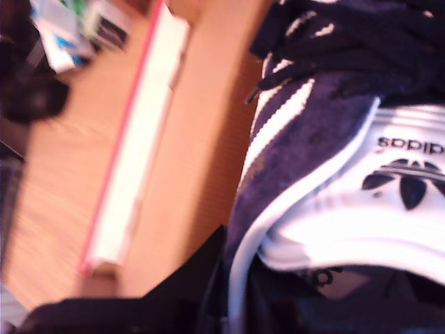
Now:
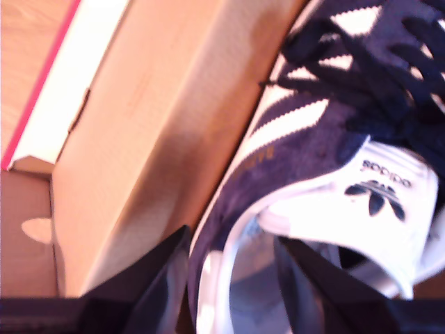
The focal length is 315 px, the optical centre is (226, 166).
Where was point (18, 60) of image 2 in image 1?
[82, 169]
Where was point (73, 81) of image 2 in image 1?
[119, 186]
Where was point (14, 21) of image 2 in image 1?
[77, 138]
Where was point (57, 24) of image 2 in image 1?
[106, 138]
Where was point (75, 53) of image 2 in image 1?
[118, 165]
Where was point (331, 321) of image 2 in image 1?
on the gripper
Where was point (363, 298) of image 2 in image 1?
on the gripper
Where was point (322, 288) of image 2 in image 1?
on the gripper
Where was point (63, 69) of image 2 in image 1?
[111, 178]
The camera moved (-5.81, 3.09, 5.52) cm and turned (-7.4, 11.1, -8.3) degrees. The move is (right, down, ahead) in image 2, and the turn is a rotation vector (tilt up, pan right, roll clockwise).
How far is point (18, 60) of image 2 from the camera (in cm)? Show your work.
Same point in image 1: (82, 169)
Lens distortion: small
Corrected for the turn = (82, 169) rotated by (7.4, -11.1, 8.3) degrees = (2, 98)
Shift in y = 98 - 60 = 38 px
Pixels from centre = 98 - 166 = -68 px
Depth = (focal length × move down - pixels from centre × move ahead) / shift = (315 × 3.09 - (-68) × 5.52) / 38 = (973.35 - (-375.36)) / 38 = 1348.71 / 38 = 35.5 cm
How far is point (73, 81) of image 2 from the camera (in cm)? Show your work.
Same point in image 1: (119, 186)
Lens distortion: small
Corrected for the turn = (119, 186) rotated by (7.4, -11.1, 8.3) degrees = (46, 123)
Shift in y = 123 - 81 = 42 px
Pixels from centre = 123 - 166 = -43 px
Depth = (focal length × move down - pixels from centre × move ahead) / shift = (315 × 3.09 - (-43) × 5.52) / 42 = (973.35 - (-237.36)) / 42 = 1210.71 / 42 = 28.8 cm
